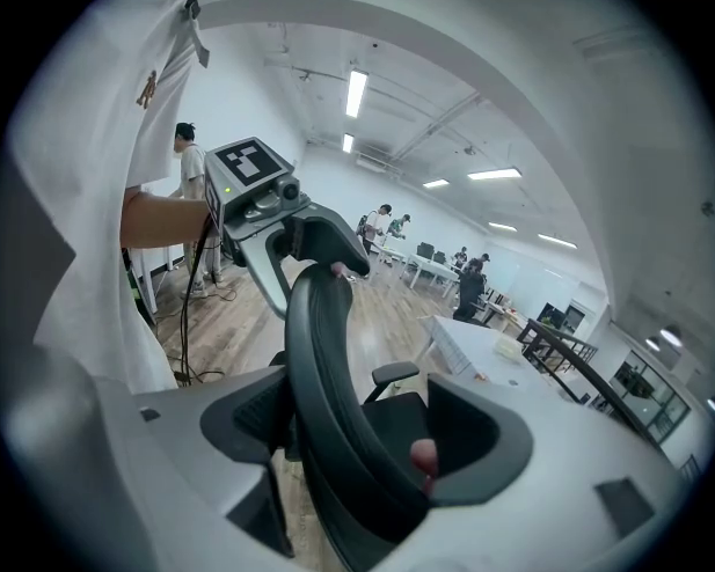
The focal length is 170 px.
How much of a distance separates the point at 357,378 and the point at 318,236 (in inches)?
55.73

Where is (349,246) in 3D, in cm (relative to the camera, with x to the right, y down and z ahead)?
(-1.0, -5.0, 21.5)

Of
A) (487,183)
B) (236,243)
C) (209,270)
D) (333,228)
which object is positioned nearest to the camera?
(236,243)

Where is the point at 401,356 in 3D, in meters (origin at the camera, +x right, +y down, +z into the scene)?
(0.471, 0.753, 1.780)

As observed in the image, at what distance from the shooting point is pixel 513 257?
4696 mm

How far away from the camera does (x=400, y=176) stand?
4862 mm

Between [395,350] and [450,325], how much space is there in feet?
2.985

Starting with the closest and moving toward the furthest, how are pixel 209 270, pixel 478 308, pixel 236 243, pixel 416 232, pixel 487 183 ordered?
pixel 236 243 → pixel 209 270 → pixel 478 308 → pixel 487 183 → pixel 416 232

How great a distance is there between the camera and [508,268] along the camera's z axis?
4.864 metres

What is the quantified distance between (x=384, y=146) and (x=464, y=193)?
3.158 metres

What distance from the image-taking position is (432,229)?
550.3 centimetres

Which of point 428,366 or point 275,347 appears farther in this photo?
point 428,366

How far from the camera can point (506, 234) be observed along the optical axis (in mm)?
5027

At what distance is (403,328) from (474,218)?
5.591 metres

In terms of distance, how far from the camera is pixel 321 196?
499.9 cm

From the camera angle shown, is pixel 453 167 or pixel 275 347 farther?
pixel 453 167

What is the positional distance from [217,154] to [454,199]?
21.993 feet

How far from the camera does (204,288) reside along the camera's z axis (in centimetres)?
150.0

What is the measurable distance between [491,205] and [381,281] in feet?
16.579

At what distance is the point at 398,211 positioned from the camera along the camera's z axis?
5261mm

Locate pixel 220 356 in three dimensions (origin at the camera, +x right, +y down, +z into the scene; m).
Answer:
(-0.996, 0.510, 1.044)

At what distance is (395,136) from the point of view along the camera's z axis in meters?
3.339

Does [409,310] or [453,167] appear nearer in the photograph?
[409,310]
